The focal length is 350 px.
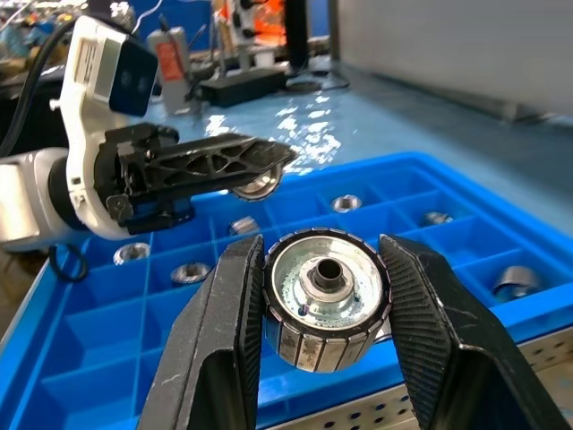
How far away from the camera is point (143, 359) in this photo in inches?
8.35

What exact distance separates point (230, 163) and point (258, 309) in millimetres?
121

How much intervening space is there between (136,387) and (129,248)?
141mm

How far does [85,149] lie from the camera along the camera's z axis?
0.179 m

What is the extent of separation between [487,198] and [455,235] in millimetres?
39

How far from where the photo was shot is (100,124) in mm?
188

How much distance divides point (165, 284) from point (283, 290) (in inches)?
8.91

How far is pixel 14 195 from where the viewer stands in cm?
19.4

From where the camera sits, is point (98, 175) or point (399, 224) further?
point (399, 224)

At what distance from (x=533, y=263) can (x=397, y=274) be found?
8.13 inches

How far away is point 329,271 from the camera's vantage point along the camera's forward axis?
88 millimetres

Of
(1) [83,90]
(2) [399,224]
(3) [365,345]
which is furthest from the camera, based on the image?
(2) [399,224]

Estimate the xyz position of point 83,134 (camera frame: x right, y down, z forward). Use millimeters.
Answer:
(-101, -42, 180)

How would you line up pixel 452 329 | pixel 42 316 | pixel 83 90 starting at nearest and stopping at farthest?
1. pixel 452 329
2. pixel 83 90
3. pixel 42 316

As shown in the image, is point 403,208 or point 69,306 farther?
point 403,208

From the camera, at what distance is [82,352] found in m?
0.249

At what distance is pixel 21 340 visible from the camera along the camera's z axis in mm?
214

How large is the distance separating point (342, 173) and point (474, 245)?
13.5 centimetres

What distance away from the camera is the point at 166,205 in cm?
19.0

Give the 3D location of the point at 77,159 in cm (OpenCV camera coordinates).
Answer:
(-10.3, -2.8, 17.8)

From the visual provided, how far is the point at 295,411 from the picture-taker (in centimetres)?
16.7

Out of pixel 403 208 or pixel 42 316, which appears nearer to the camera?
pixel 42 316

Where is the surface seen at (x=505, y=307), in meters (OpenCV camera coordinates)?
(0.119, 0.049, 0.187)
